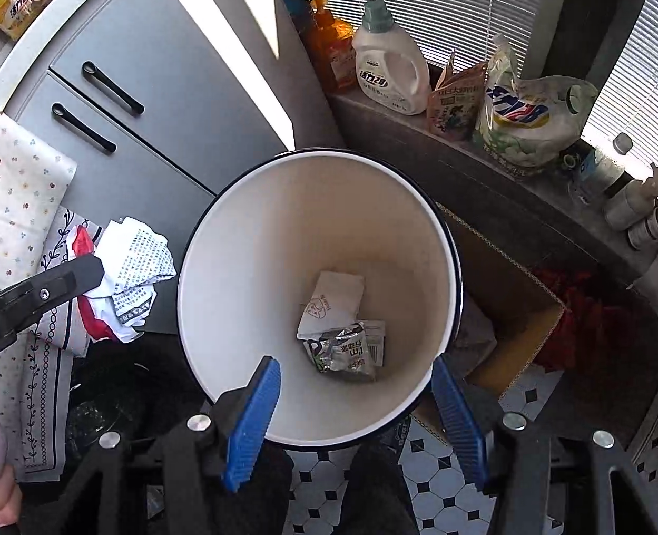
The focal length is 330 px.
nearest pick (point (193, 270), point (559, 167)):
point (193, 270)
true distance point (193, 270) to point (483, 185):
58.8 cm
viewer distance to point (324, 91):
66.7 cm
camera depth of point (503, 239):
76.6 cm
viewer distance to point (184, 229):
57.3 cm
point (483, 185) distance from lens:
61.6 cm
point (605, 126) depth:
35.4 cm
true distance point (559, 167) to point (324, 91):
52.6 cm
